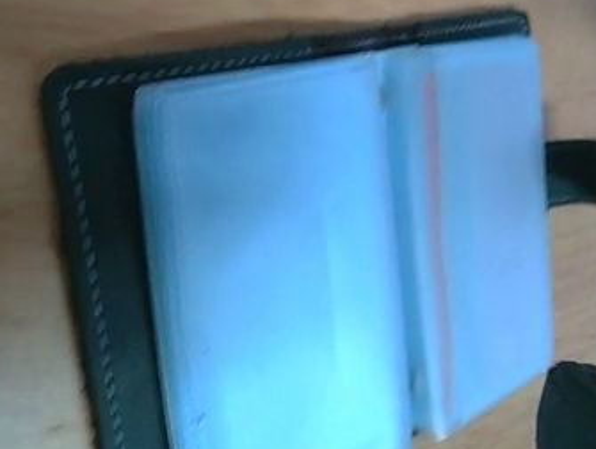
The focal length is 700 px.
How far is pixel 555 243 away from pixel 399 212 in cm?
10.3

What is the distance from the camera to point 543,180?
208 millimetres

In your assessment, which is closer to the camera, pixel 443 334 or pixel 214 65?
pixel 214 65

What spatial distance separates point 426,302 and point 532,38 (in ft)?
0.325

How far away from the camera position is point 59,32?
0.107 metres

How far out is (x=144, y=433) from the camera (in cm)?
12.4

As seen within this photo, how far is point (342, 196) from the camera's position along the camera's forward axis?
147 mm

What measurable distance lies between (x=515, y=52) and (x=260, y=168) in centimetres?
9.7

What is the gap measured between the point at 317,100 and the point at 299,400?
60mm

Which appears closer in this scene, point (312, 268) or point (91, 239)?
point (91, 239)

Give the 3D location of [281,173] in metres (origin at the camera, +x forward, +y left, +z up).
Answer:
(0.134, 0.003, 0.010)

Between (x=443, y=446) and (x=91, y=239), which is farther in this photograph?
(x=443, y=446)

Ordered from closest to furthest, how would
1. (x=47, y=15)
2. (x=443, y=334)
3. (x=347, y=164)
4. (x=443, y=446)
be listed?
(x=47, y=15)
(x=347, y=164)
(x=443, y=334)
(x=443, y=446)

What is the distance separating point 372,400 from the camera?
16.1 cm

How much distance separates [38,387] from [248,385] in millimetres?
39

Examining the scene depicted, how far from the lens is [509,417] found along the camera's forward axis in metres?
0.231

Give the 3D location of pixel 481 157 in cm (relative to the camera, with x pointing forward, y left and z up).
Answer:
(18.3, -4.6, 1.7)

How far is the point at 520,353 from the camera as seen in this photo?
0.675 ft

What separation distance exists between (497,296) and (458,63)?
63 mm

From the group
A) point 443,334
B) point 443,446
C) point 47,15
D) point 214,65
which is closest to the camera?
point 47,15

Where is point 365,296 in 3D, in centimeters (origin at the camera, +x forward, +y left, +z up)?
(15.5, -1.4, -1.5)

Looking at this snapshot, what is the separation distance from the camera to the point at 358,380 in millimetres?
156

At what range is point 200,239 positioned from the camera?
0.399 ft
